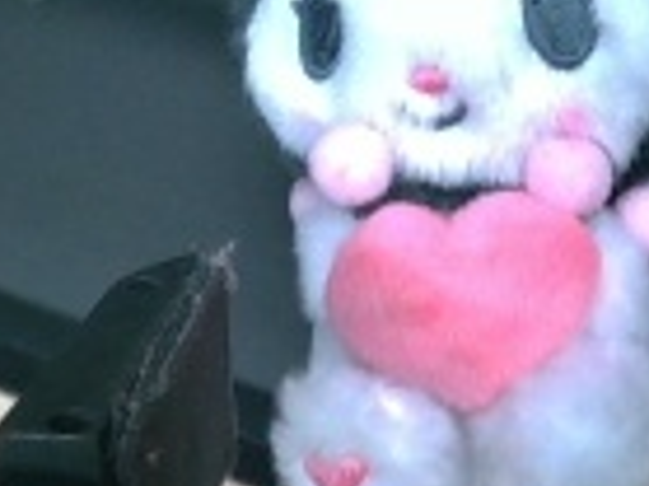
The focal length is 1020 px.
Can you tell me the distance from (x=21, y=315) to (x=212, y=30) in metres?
0.057

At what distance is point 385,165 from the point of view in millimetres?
124

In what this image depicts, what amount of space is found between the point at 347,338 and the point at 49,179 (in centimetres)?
7.8

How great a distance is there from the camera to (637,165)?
0.410 feet

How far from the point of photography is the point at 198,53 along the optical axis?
0.573ft

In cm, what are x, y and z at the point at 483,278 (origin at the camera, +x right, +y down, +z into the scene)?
(1.8, 0.4, 11.2)

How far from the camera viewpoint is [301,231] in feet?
0.438

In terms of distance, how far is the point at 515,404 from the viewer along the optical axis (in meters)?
0.111

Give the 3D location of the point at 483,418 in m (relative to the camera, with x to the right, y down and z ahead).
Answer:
(0.018, 0.020, 0.114)

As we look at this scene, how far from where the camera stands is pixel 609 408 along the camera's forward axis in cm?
10.7

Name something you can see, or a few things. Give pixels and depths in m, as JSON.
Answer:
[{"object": "small plush toy", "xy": [492, 203], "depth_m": 0.117}]

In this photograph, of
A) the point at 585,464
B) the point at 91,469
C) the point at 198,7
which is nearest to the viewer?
the point at 91,469

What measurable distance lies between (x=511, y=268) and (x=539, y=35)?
2.8 centimetres

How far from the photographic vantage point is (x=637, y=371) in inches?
4.33

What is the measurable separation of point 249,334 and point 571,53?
0.248 ft

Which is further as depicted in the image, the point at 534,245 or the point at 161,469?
the point at 534,245

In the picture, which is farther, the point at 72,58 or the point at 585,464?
the point at 72,58

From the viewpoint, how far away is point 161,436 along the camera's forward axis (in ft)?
0.265
